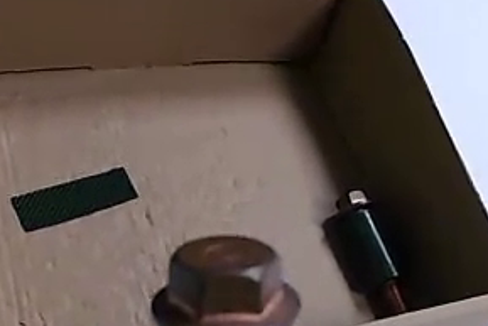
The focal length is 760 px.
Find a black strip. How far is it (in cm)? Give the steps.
Position in the image: (73, 198)
Edge pixels: (18, 215), (132, 183)
Apparent span = √((132 − 18)² + (215 − 183)²) = 118 px
Actual span ≈ 5.1 cm
Depth = focal length × actual span / apparent span = 760 × 5.1 / 118 = 32.8 cm
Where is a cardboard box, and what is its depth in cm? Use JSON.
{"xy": [424, 201], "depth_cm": 34.6}
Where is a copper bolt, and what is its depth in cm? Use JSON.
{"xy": [225, 293], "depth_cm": 10.1}
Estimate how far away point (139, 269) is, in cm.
32.0
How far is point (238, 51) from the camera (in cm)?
38.8
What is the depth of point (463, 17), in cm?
47.2
